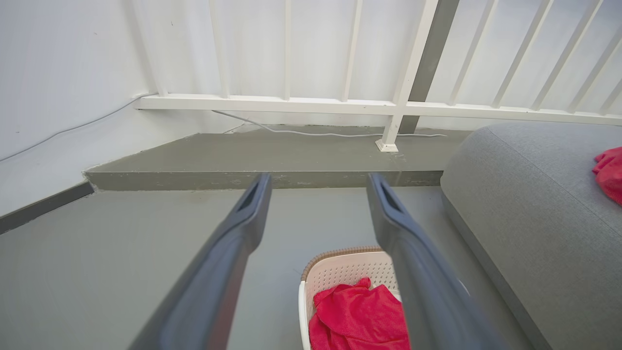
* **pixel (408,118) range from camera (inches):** 41
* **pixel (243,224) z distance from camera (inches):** 3
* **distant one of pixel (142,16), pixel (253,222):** pixel (142,16)
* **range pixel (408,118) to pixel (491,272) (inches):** 27
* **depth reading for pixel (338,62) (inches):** 37
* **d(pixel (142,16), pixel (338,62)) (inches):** 26
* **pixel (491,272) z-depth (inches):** 21
